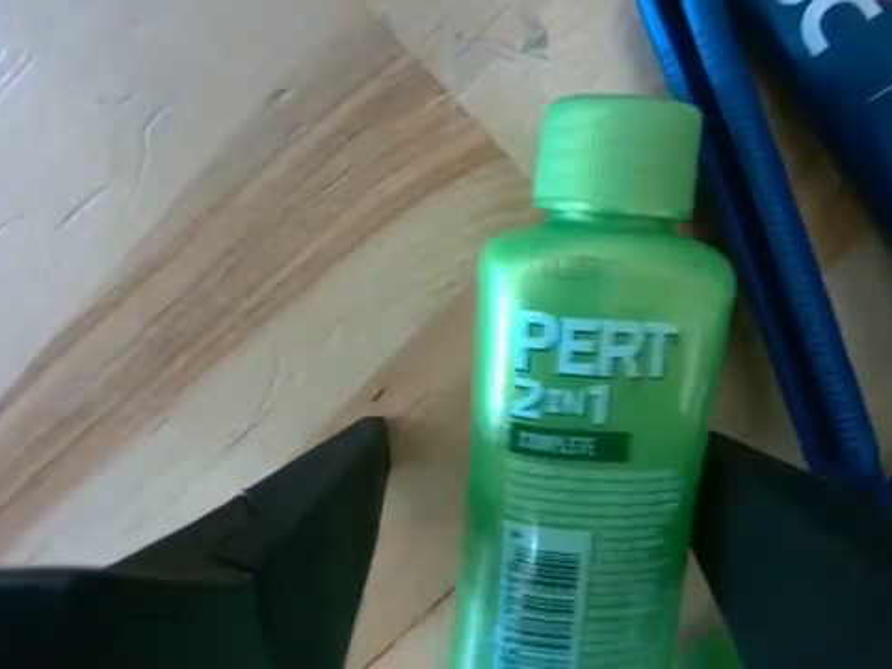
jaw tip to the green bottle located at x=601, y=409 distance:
34 millimetres.
